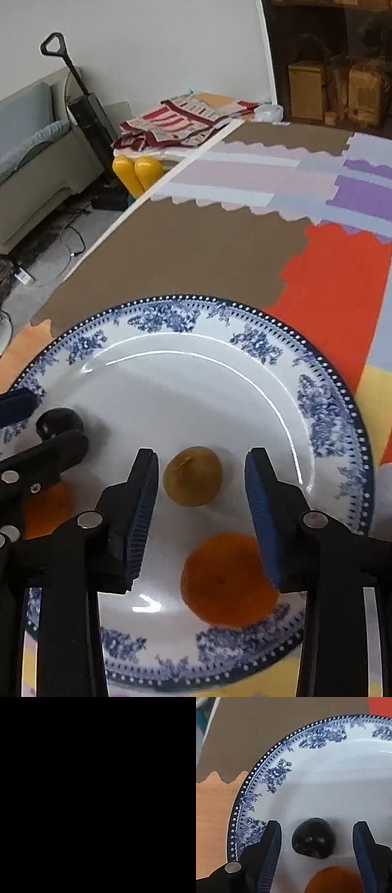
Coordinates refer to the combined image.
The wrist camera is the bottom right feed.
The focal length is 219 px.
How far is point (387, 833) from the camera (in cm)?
15.3
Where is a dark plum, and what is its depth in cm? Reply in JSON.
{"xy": [313, 837], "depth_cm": 12.9}
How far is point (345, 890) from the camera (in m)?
0.103
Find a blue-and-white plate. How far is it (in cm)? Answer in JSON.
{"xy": [348, 757], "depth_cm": 18.6}
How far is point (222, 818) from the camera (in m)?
0.156
